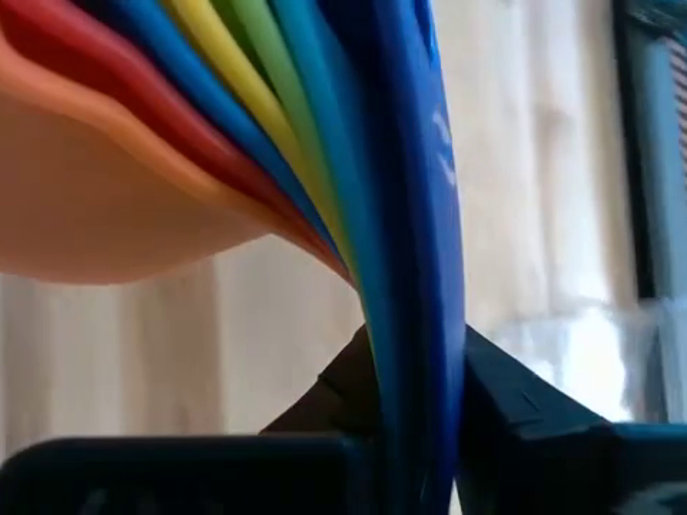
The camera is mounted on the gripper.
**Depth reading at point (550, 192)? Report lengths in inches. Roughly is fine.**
about 13 inches

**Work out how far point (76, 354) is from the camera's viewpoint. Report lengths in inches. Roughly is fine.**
about 8 inches

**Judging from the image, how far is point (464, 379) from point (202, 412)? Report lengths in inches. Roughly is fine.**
about 7 inches

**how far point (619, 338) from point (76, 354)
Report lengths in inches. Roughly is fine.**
about 14 inches

